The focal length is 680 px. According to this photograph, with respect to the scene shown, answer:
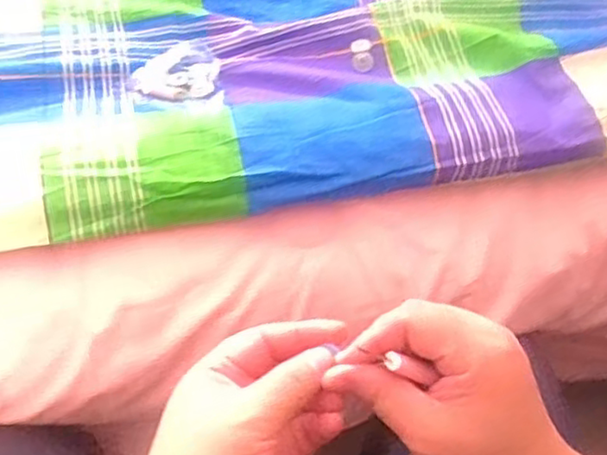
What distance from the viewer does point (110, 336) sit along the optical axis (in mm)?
541

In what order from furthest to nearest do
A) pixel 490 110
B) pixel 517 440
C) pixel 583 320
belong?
pixel 583 320
pixel 490 110
pixel 517 440

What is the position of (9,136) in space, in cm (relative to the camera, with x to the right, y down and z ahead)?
(-24.1, -7.4, 55.6)

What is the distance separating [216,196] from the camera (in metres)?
0.552

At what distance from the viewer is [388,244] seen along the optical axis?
22.93 inches

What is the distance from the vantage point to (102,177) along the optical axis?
532mm

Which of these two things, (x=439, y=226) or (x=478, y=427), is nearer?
(x=478, y=427)

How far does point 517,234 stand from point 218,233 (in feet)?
0.872

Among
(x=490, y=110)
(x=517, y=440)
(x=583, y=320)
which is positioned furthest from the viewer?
(x=583, y=320)

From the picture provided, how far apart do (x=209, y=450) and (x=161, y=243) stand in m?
0.282

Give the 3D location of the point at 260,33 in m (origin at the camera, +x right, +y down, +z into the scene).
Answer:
(-0.042, -0.187, 0.652)

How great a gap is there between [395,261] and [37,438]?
350mm

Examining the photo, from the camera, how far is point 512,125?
0.603 m

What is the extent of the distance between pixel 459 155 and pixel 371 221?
94 millimetres

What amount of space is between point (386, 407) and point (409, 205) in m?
0.296

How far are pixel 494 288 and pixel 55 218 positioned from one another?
37.4 cm

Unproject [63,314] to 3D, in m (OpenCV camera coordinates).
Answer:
(-0.191, 0.070, 0.539)

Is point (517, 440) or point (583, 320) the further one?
point (583, 320)

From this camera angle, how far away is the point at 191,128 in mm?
571

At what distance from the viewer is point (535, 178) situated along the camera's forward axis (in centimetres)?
61.0

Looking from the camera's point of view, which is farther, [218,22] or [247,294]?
[218,22]

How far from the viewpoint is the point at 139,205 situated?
538 millimetres

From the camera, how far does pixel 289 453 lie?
34.8 cm
